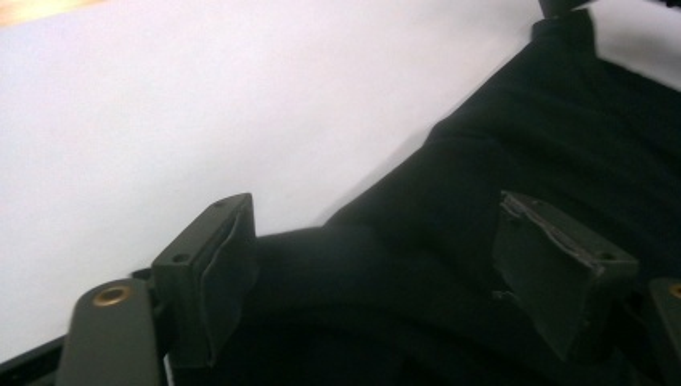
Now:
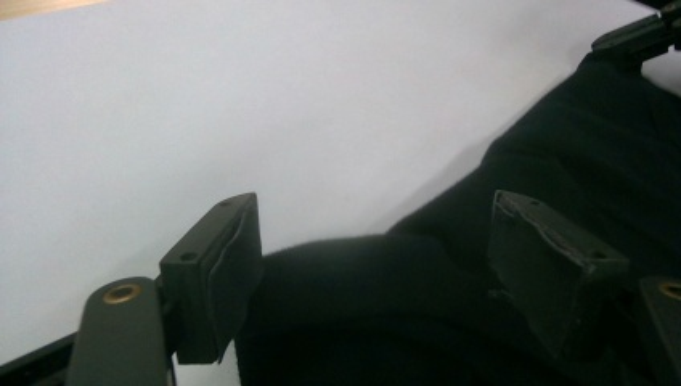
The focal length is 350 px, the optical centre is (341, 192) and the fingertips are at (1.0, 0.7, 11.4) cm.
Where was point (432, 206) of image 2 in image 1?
[375, 196]
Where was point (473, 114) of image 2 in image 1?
[420, 101]
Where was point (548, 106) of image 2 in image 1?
[492, 87]
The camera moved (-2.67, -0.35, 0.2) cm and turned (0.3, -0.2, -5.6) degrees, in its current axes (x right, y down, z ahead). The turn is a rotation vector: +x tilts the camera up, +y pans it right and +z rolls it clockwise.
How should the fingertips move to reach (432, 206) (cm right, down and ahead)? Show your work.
Same point in image 1: (375, 196)
Lens distortion: small
With the camera's turn undone = (375, 196) rotated by (-0.3, 0.2, 5.6) degrees = (376, 201)
Parallax in x = 376 − 432 = -56 px
Pixels from centre = 376 − 341 = 35 px
Depth = (focal length × move right − pixels from centre × move ahead) ÷ parallax = (350 × (-2.67) − 35 × 0.2) ÷ (-56) = (-934.5 − 7) ÷ (-56) = -941.5 ÷ (-56) = 16.8 cm
Right of the camera = (x − centre x) × depth ÷ focal length = (432 − 341) × 16.8 ÷ 350 = 4.4 cm
Down from the camera = (y − centre y) × depth ÷ focal length = (206 − 192) × 16.8 ÷ 350 = 0.7 cm
From the fingertips = (right, down, depth) − fingertips = (4.4, 0.7, 16.8) − (1.0, 0.7, 11.4) = (3.4, 0.0, 5.4) cm
If I closed now, would that point be between the fingertips? no
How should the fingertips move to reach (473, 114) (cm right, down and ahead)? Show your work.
Same point in image 1: (420, 101)
Lens distortion: small
With the camera's turn undone = (420, 101) rotated by (-0.3, 0.2, 5.6) degrees = (430, 111)
Parallax in x = 430 − 473 = -43 px
Pixels from centre = 430 − 341 = 89 px
Depth = (focal length × move right − pixels from centre × move ahead) ÷ parallax = (350 × (-2.67) − 89 × 0.2) ÷ (-43) = (-934.5 − 17.8) ÷ (-43) = -952.3 ÷ (-43) = 22.1 cm
Right of the camera = (x − centre x) × depth ÷ focal length = (473 − 341) × 22.1 ÷ 350 = 8.3 cm
Down from the camera = (y − centre y) × depth ÷ focal length = (114 − 192) × 22.1 ÷ 350 = -4.9 cm
From the fingertips = (right, down, depth) − fingertips = (8.3, -4.9, 22.1) − (1.0, 0.7, 11.4) = (7.3, -5.6, 10.7) cm
If I closed now, would that point be between the fingertips? no
